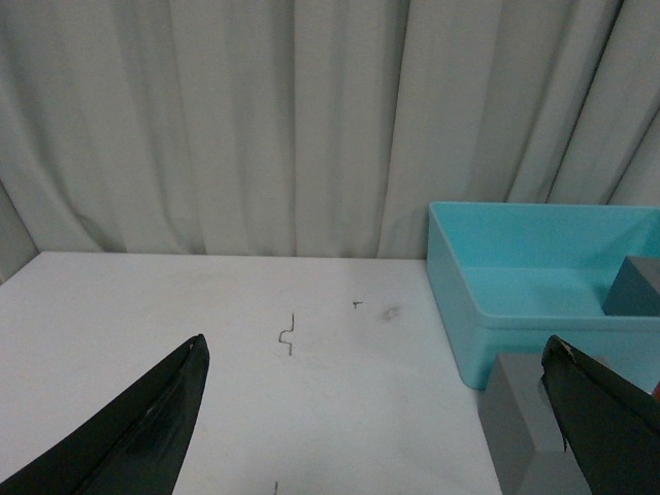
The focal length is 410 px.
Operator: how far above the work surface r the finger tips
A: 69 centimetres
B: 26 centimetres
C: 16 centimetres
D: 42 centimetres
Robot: B
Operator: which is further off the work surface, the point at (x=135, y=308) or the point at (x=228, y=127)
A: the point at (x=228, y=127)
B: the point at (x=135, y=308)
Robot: A
